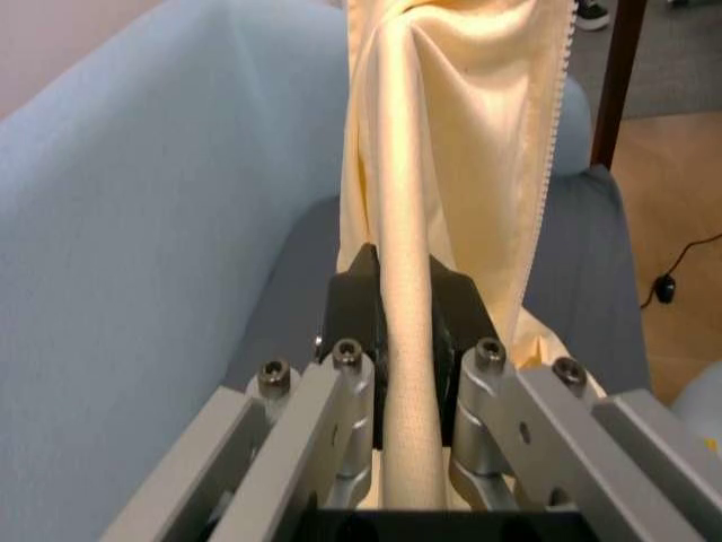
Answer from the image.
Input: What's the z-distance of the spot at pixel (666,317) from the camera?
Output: 90.3 centimetres
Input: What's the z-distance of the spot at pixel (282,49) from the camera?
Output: 67.4 centimetres
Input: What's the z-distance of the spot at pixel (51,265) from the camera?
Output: 40.9 centimetres
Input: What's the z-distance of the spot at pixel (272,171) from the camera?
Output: 76.6 centimetres
